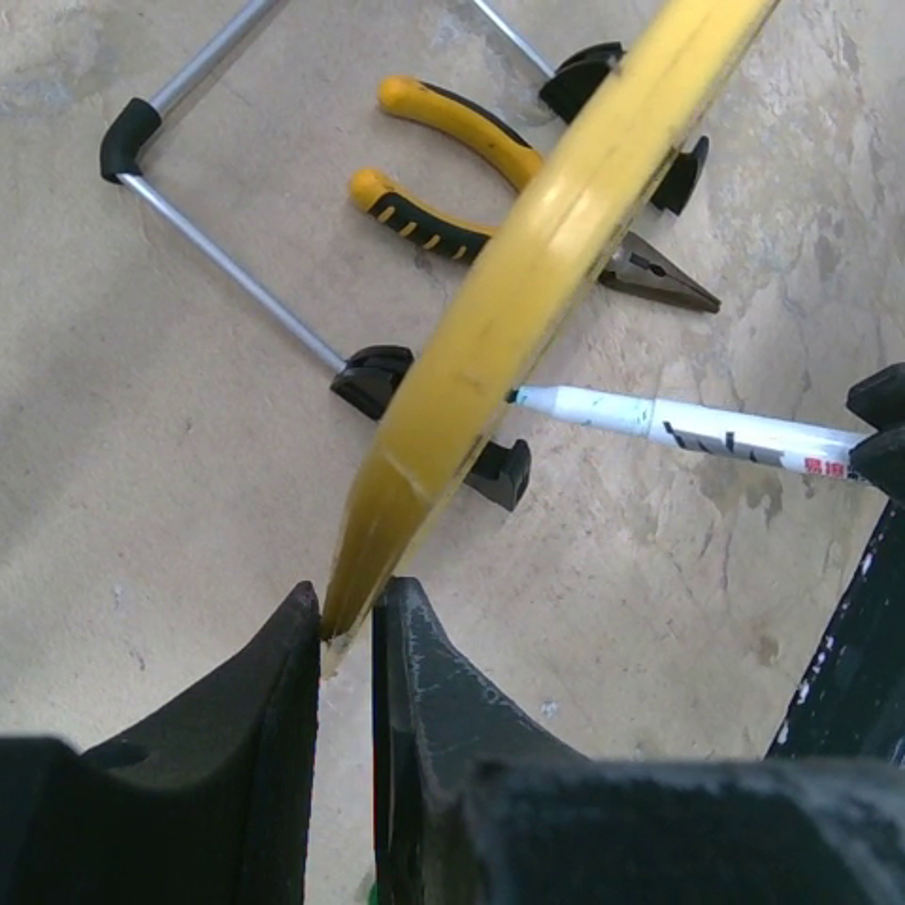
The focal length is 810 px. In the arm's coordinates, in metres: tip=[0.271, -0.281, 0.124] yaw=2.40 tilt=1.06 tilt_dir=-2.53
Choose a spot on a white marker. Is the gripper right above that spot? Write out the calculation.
White marker: at (800, 447)
Going straight down, the gripper lands at: (242, 595)
Error right in the image ~ 0.084 m
Error up in the image ~ 0.030 m
Image right, in the arm's axes = (cos(yaw), sin(yaw)) = (cos(2.40), sin(2.40)) = (-0.737, 0.675)
Image up, in the arm's axes = (-sin(yaw), cos(yaw)) = (-0.675, -0.737)
Move = error right * image right + error up * image up = 0.084 * (-0.737, 0.675) + 0.030 * (-0.675, -0.737) = (-0.082, 0.035) m
Goal = tip + move = (0.271, -0.281) + (-0.082, 0.035) = (0.189, -0.246) m
Distance to move = sqrt((-0.082)**2 + 0.035**2) = 0.089 m
Lined up (within 0.02 m)? 0.089 >= 0.02, so no
